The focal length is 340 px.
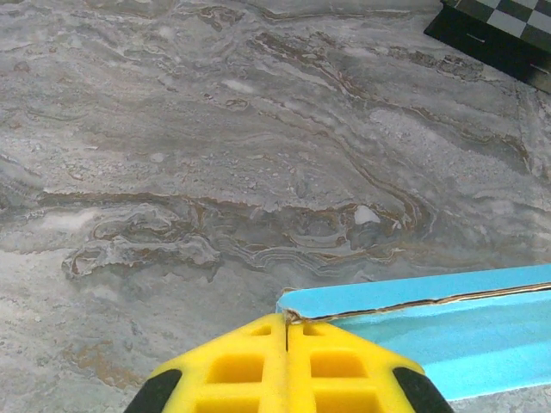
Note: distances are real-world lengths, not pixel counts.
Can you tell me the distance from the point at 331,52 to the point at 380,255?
24.9cm

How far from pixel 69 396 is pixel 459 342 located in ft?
0.684

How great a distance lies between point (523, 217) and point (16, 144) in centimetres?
43.9

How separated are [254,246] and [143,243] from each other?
8.0 cm

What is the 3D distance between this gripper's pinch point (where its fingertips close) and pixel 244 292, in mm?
147

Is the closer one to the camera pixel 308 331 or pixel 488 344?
pixel 308 331

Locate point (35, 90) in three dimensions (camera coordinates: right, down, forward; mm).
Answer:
(-220, -105, 301)

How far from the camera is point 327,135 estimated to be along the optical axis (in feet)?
1.048

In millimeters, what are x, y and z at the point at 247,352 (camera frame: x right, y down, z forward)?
(-7, 31, 71)

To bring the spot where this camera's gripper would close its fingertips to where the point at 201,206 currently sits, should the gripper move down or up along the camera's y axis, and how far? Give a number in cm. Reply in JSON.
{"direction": "up", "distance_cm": 3.5}

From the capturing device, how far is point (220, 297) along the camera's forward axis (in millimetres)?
231

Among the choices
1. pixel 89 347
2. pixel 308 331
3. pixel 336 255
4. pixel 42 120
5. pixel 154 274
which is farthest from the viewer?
pixel 42 120

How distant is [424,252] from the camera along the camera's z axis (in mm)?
270

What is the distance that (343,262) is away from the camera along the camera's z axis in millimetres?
256

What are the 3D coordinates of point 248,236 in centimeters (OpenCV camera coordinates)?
(-2.4, 2.2, 25.7)

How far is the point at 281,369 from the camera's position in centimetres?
6.3

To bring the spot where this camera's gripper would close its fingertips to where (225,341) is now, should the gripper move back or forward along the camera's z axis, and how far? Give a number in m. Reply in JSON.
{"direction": "back", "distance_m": 0.018}

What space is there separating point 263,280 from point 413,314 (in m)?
0.152

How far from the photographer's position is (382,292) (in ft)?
0.335

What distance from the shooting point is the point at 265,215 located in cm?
26.8

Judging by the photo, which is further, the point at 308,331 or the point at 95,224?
the point at 95,224

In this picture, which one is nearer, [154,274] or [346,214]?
[154,274]

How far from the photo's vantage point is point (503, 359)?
0.333 ft

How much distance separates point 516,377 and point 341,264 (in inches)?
6.15

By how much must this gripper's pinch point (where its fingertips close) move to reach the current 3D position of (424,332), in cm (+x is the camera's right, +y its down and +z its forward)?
(4.1, 0.2, 0.7)

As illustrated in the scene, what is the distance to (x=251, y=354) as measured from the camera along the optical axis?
0.071 metres

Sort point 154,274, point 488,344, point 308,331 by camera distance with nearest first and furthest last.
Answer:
point 308,331, point 488,344, point 154,274
